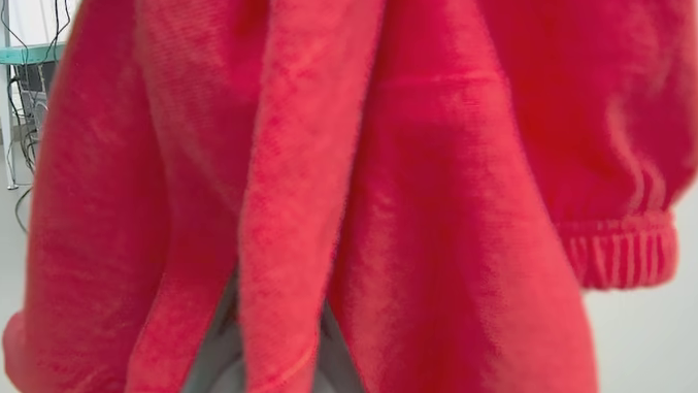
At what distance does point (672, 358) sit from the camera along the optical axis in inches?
23.75

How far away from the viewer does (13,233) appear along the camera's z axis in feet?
4.721

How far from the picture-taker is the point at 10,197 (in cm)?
172.9

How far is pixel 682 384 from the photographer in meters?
0.604

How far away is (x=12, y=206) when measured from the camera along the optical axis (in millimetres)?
1655

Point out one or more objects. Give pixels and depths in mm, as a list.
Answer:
- teal-topped stand (39, 55): 1515 mm
